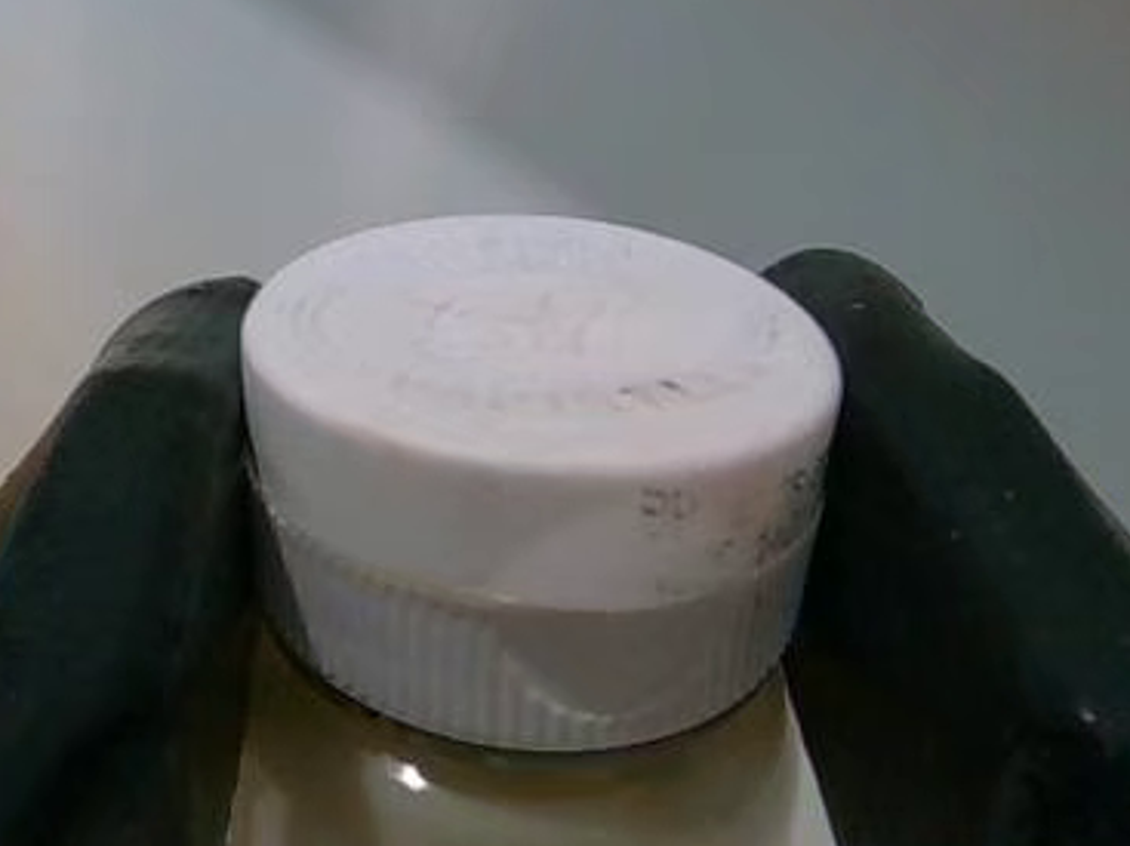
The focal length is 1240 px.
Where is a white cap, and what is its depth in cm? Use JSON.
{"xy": [543, 432], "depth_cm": 6.6}
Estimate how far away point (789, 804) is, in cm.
8.1
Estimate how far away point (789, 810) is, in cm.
8.2
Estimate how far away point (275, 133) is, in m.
0.229
